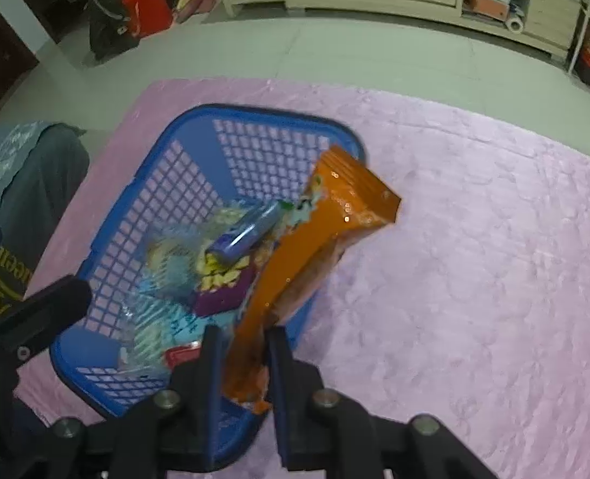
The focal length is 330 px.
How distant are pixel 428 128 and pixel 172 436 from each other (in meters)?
0.411

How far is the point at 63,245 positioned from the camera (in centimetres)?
37.0

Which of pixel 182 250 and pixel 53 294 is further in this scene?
pixel 182 250

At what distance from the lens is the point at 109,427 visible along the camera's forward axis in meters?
0.063

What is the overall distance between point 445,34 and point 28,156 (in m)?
1.581

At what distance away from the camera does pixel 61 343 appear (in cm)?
19.7

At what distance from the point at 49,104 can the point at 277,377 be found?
2109mm

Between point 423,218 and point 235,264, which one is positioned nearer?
point 235,264

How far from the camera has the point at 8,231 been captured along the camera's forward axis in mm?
497

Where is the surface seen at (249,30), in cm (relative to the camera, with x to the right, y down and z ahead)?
(-17.6, -98.7, 132.8)

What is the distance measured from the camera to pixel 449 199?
32.9 cm

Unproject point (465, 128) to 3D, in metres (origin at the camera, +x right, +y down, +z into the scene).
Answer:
(0.222, -0.140, 0.368)

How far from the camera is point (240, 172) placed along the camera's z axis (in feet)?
1.107

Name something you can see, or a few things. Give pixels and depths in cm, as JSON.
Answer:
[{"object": "long orange snack packet", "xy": [318, 234], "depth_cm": 9.6}, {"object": "pink cloth", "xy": [485, 261], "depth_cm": 29.3}]

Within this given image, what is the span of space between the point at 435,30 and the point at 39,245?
166.4 cm

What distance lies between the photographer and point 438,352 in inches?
10.35

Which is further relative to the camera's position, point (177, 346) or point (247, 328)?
point (177, 346)

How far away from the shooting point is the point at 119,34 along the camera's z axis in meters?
1.383
